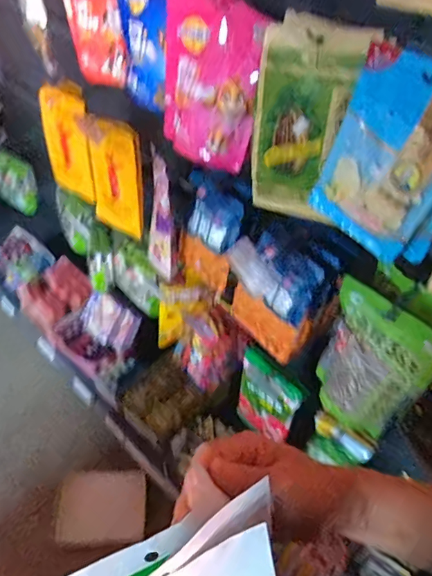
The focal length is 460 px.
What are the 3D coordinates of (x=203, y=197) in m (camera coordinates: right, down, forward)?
(-0.022, -0.166, 0.849)

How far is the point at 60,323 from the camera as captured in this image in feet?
5.004

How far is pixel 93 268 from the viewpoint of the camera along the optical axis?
124.6 cm

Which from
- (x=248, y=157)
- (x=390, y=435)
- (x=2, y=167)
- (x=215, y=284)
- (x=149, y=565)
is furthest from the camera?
(x=2, y=167)

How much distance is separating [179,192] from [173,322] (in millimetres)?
419

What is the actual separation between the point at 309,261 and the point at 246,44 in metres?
0.316

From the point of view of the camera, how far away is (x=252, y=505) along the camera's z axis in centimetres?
25.6

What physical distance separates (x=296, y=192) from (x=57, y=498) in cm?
113.5

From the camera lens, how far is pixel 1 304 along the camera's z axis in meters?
1.701

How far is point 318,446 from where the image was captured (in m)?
0.878

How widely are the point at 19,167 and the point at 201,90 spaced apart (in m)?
0.972

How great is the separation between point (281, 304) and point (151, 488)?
34.39 inches

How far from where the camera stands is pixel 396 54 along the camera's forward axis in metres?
0.481

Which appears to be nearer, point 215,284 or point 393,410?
point 393,410

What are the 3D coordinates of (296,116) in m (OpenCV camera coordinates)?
(0.104, -0.221, 0.597)

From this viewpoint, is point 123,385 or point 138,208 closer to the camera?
point 138,208

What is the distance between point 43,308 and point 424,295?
120.4 cm

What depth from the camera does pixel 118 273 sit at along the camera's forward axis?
1.231m

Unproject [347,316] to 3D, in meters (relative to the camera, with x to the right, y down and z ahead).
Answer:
(0.211, 0.045, 0.745)

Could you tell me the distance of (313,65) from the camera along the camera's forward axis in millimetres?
563

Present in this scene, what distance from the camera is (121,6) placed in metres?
0.767

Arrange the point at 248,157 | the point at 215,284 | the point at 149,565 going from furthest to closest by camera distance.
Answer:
the point at 215,284 → the point at 248,157 → the point at 149,565

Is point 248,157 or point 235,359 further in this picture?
point 235,359
